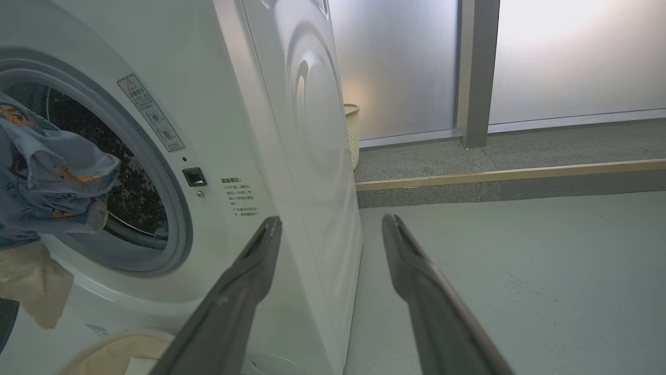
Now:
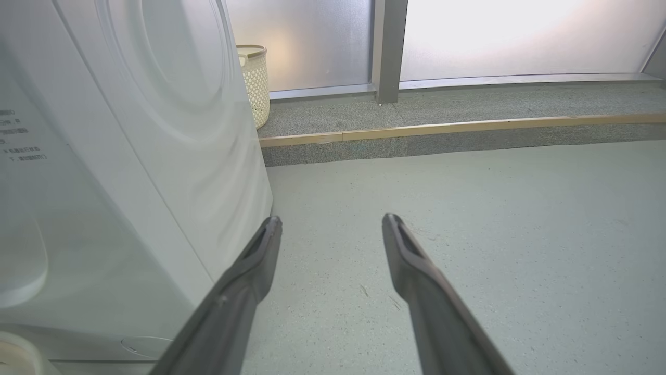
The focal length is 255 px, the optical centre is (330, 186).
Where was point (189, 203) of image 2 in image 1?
[320, 244]
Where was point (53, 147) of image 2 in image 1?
[266, 207]
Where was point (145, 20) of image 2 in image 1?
[307, 113]
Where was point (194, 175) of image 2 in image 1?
[323, 221]
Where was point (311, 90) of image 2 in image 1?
[395, 138]
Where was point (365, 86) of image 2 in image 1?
[450, 132]
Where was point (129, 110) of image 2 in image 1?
[299, 178]
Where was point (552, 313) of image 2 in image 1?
out of view
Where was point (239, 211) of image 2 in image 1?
[344, 251]
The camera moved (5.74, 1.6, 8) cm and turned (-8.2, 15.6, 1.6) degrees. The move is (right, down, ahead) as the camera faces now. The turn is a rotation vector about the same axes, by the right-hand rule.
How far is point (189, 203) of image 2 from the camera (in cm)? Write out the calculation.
In image 1: (320, 244)
Lens distortion: small
Without the rotation = (320, 244) rotated by (8.2, -15.6, -1.6) degrees = (250, 209)
Parallax in x = 250 - 189 = 61 px
Pixels from centre = 250 - 330 = -80 px
Depth = (focal length × move right - pixels from centre × move ahead) / parallax = (255 × 5.74 - (-80) × 8) / 61 = (1463.7 - (-640)) / 61 = 2103.7 / 61 = 34.5 cm
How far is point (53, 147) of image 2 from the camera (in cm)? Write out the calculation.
In image 1: (266, 207)
Lens distortion: too large to triangulate
Depth ≈ 18.0 cm
